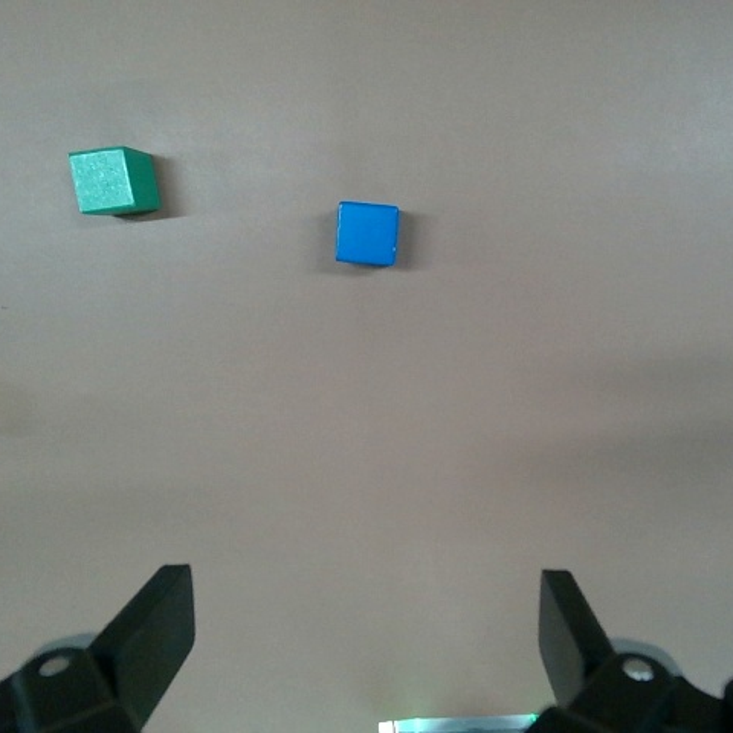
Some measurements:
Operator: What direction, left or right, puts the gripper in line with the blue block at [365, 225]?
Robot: left
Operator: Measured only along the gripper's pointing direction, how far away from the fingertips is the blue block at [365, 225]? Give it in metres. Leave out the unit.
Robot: 0.343
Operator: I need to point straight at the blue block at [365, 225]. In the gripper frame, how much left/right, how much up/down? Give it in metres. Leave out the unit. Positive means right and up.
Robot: -0.024, 0.140
